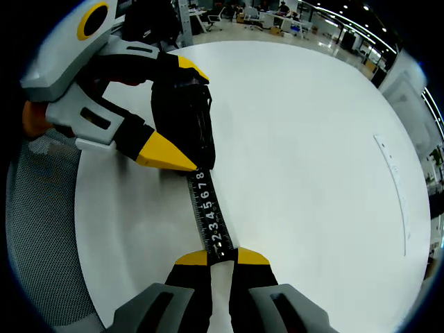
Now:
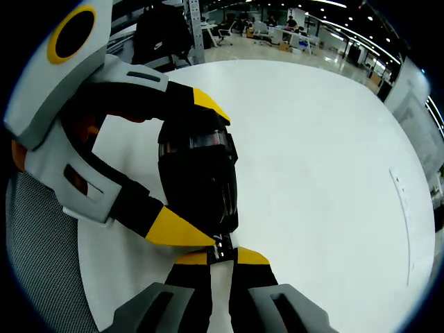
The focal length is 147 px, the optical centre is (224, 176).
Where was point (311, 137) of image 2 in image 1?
[288, 96]
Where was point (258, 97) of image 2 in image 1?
[240, 67]
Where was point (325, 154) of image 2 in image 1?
[302, 109]
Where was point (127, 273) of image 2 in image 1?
[117, 219]
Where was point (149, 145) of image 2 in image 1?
[143, 108]
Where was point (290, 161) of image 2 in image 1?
[267, 112]
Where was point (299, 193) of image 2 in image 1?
[276, 136]
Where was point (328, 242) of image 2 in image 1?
[310, 181]
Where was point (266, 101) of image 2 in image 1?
[247, 70]
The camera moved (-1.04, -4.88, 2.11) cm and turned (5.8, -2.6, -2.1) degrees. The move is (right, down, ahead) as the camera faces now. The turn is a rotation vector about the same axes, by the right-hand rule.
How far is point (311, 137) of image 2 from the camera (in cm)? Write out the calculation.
Same point in image 1: (288, 96)
Lens distortion: too large to triangulate
Estimated depth ~ 18.8 cm
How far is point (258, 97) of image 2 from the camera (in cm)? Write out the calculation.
Same point in image 1: (240, 67)
Lens distortion: too large to triangulate
Estimated depth ~ 23.1 cm
